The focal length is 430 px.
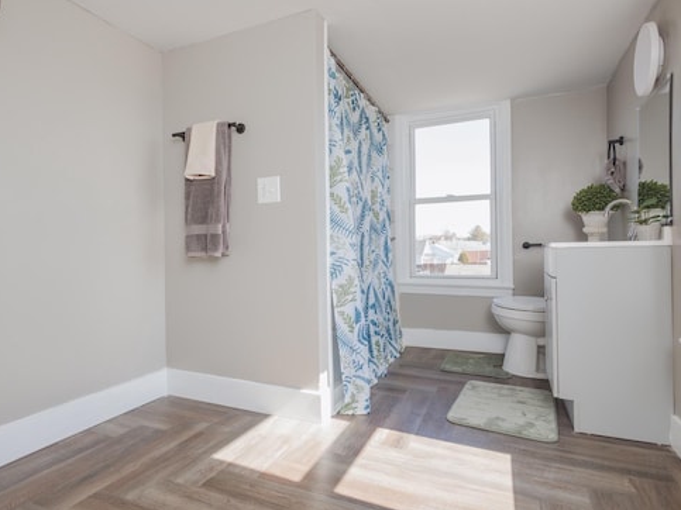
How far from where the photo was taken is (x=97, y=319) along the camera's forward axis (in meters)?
2.03

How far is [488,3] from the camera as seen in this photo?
2089mm

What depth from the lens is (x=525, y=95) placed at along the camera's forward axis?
11.0ft

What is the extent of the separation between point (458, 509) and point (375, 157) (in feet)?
7.69

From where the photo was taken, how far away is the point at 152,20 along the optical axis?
2073 millimetres

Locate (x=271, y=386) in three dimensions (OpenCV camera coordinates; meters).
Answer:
(-0.36, 0.68, 2.19)

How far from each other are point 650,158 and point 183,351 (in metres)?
2.66

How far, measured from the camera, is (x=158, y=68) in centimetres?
240

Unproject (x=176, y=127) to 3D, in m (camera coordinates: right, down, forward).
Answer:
(-0.95, -0.74, 2.39)

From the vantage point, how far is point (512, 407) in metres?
2.31

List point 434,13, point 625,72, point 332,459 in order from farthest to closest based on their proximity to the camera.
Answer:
point 625,72 > point 434,13 > point 332,459

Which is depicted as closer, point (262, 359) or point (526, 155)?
point (262, 359)

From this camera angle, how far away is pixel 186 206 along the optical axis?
7.52ft

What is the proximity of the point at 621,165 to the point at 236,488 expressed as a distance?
2.82 m

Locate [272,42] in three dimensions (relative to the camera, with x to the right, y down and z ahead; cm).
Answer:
(-35, -108, 215)

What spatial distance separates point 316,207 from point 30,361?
144 cm

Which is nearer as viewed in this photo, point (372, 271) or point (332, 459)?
point (332, 459)

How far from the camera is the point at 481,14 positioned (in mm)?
2187

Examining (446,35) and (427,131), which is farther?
(427,131)

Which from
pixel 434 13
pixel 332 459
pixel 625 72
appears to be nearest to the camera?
pixel 332 459

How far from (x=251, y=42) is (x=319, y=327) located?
1.51m

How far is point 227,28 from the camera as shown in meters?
2.20

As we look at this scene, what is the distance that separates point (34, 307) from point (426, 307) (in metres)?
2.84
